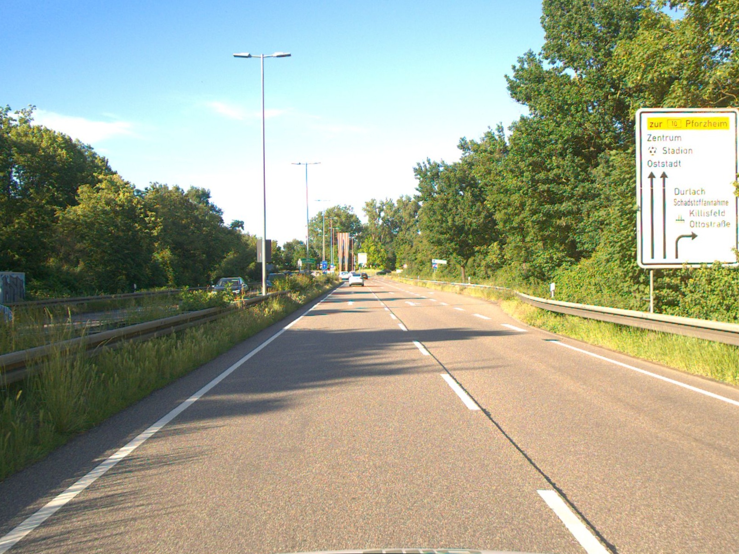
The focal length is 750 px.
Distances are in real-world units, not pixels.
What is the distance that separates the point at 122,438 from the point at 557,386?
5778 millimetres

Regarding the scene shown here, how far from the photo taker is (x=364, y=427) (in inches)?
294

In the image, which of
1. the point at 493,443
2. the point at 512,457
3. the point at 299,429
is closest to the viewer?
the point at 512,457

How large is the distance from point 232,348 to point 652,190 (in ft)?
30.7

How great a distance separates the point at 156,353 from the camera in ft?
35.2

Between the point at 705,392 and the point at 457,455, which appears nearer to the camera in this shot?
the point at 457,455

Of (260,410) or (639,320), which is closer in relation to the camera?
(260,410)

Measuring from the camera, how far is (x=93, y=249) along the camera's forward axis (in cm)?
5618

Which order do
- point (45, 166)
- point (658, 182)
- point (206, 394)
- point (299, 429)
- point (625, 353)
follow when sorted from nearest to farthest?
point (299, 429)
point (206, 394)
point (625, 353)
point (658, 182)
point (45, 166)

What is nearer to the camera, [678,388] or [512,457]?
[512,457]

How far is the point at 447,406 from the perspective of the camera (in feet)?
28.3

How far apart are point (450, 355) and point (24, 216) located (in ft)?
199

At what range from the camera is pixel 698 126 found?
14.7 m

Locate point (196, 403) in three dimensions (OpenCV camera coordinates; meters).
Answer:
(-2.04, 1.43, 8.86)

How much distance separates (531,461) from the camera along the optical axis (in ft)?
20.0

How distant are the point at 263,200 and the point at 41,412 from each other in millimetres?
24216

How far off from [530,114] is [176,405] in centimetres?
3148

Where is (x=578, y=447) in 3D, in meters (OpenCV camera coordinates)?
(1.86, 1.44, 6.63)

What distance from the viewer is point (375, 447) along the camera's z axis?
6.67 metres

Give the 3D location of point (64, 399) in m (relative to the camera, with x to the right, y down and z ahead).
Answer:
(-2.94, 1.12, 7.27)

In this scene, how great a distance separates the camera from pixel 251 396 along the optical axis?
30.8ft

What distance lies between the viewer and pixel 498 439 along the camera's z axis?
6902 mm

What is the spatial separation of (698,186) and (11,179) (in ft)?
210
